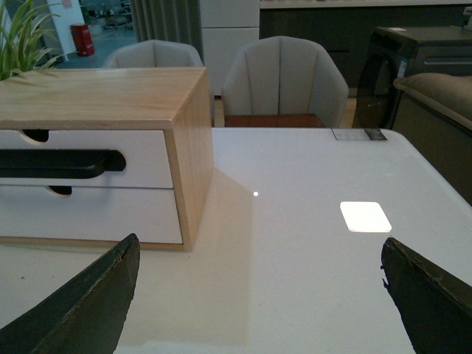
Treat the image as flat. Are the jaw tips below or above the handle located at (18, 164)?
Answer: In the image, the jaw tips are below the handle located at (18, 164).
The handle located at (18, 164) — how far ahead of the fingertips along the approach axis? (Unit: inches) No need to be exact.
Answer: I'd say 9 inches.
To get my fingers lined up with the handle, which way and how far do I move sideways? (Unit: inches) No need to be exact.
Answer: For the handle: 10 inches to the left.
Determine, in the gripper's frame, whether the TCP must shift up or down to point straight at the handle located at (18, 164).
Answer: Move down.
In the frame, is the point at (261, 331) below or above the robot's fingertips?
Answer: In the frame, the point at (261, 331) is below the robot's fingertips.
